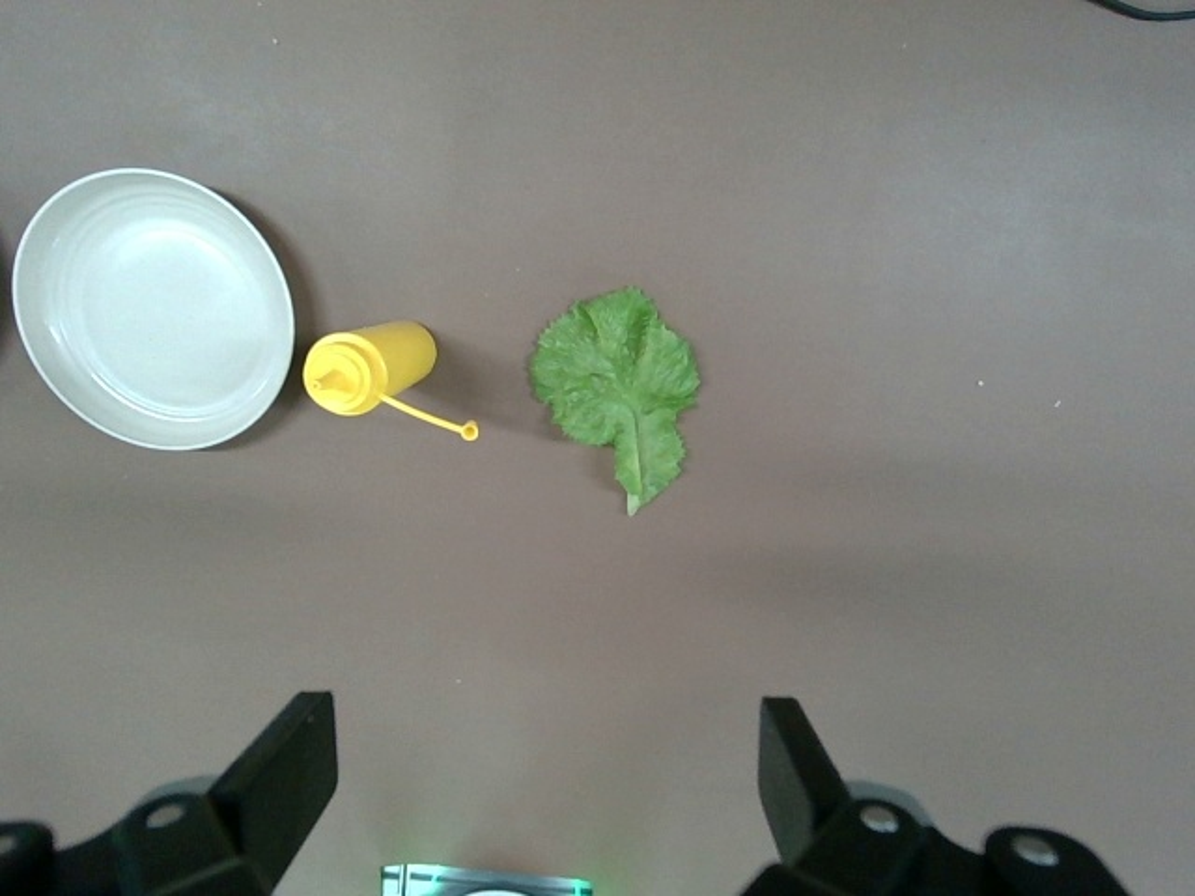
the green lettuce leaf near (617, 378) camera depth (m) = 0.532
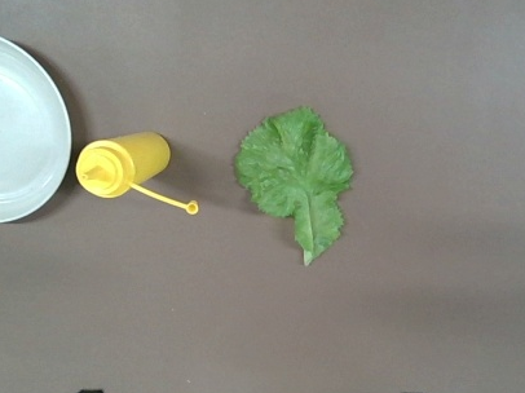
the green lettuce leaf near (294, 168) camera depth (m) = 0.531
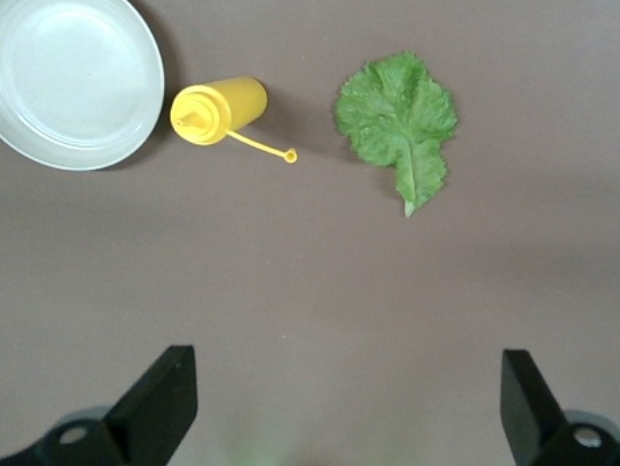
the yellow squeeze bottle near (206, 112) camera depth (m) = 0.400
